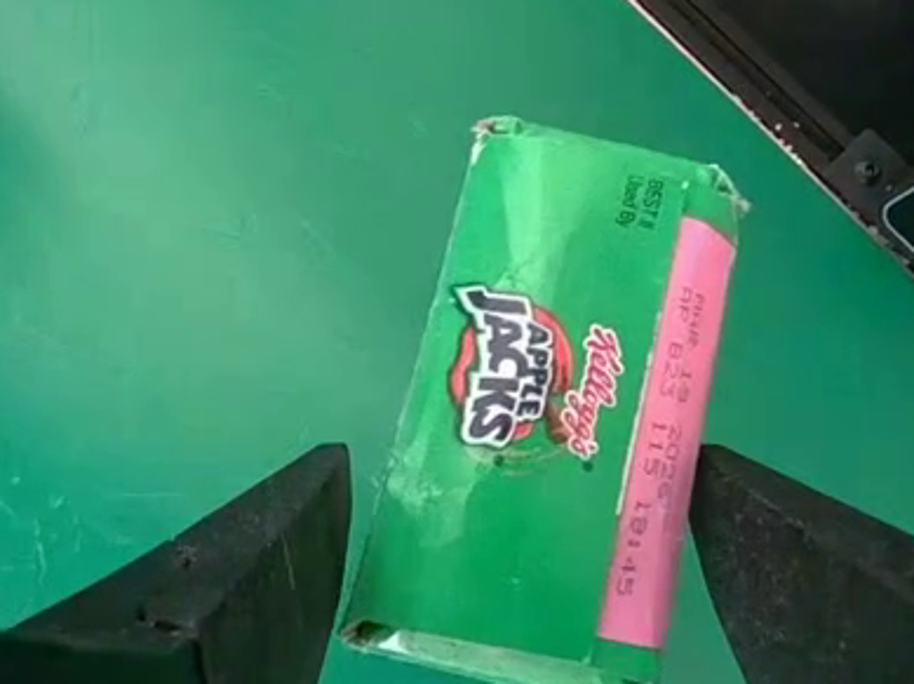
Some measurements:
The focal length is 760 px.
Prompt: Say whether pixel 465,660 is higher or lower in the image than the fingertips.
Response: lower

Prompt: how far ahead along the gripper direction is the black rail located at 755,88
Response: 162 millimeters

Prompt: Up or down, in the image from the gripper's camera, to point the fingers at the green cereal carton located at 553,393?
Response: up

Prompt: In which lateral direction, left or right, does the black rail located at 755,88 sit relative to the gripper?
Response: right

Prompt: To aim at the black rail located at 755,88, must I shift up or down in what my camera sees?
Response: up

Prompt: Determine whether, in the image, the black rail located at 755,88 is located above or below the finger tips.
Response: above

